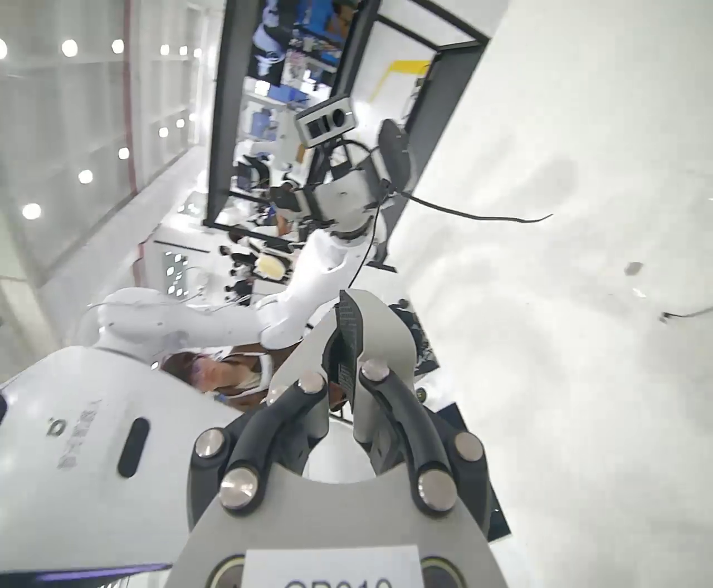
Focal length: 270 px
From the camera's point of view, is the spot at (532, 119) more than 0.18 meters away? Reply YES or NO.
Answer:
YES
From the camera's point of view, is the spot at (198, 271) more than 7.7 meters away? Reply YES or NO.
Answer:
NO
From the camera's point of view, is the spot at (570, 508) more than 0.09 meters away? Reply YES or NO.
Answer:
YES
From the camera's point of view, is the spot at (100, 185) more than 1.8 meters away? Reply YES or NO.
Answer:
YES
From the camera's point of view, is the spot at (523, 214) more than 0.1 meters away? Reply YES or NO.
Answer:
YES
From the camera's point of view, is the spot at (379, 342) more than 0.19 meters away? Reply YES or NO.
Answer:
NO
